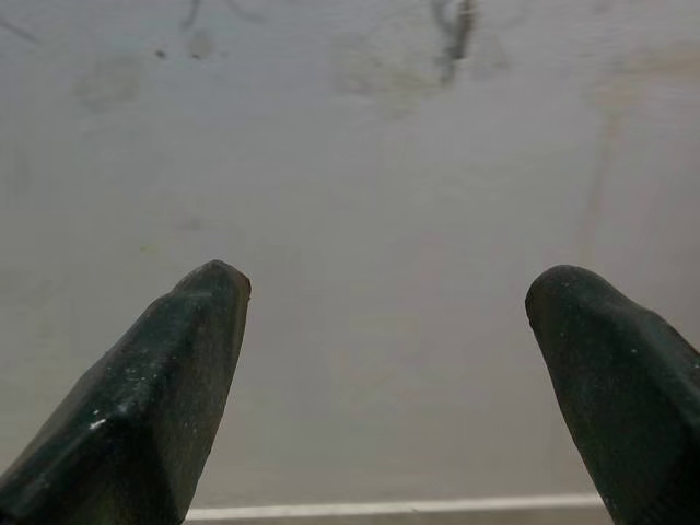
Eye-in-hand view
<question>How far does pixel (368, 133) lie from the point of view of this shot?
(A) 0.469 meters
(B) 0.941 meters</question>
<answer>A</answer>
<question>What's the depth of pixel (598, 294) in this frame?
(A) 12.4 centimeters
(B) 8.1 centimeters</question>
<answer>B</answer>
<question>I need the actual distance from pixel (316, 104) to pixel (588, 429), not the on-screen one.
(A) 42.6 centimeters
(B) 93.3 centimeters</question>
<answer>A</answer>
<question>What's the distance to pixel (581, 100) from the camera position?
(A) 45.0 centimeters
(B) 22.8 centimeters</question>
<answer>A</answer>
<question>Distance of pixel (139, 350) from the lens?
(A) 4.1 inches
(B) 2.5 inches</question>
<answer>B</answer>
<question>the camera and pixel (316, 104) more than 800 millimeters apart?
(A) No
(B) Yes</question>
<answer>A</answer>
